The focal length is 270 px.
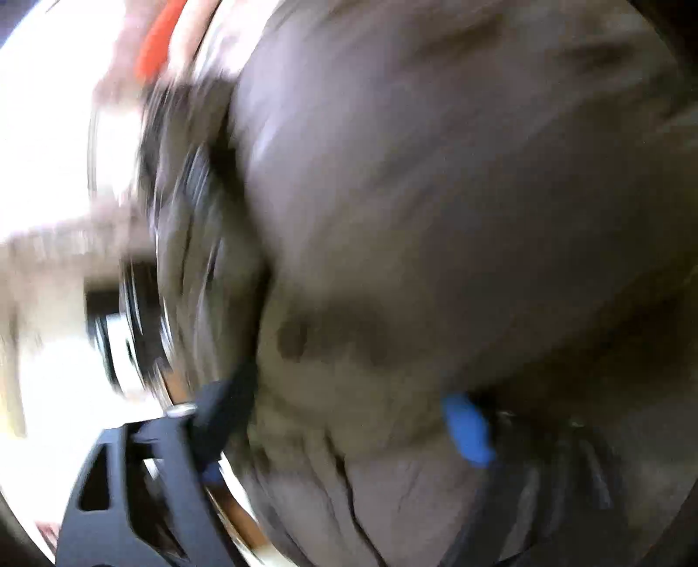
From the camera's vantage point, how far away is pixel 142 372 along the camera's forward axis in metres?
1.170

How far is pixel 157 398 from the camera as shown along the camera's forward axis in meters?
1.143

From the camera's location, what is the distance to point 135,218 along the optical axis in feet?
3.989

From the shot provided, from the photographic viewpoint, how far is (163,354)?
1.318 m

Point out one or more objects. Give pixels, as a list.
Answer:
- jacket [436,217]

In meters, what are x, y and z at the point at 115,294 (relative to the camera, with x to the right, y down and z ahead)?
(-1.748, 0.058, 1.498)

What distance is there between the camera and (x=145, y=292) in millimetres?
1516

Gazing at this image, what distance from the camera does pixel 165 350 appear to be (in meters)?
1.343

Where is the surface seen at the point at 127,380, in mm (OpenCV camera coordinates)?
(-1246, 539, 1095)

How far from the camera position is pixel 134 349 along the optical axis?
3.853 feet

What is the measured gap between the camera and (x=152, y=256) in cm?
154.2
